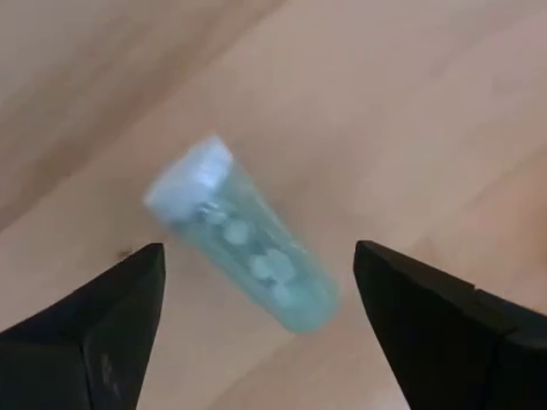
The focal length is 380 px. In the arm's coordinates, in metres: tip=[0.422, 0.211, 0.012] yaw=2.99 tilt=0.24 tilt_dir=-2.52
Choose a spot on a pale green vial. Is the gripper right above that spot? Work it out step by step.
Pale green vial: pixel (243, 253)
Going straight down, the gripper lands at: (250, 251)
Gap right in the image ~ -0.002 m
Gap up in the image ~ -0.001 m
Image right, in the arm's axes = (cos(yaw), sin(yaw)) = (cos(2.99), sin(2.99)) = (-0.989, 0.151)
Image up, in the arm's axes = (-sin(yaw), cos(yaw)) = (-0.151, -0.989)
Move = gap right * image right + gap up * image up = -0.002 * (-0.989, 0.151) + (-0.001) * (-0.151, -0.989) = (0.002, 0.001) m
Target = tip + move = (0.422, 0.211) + (0.002, 0.001) = (0.424, 0.212) m
Distance to move = sqrt(0.002**2 + 0.001**2) = 0.002 m
Lined up (within 0.02 m)? 0.002 < 0.02, so yes
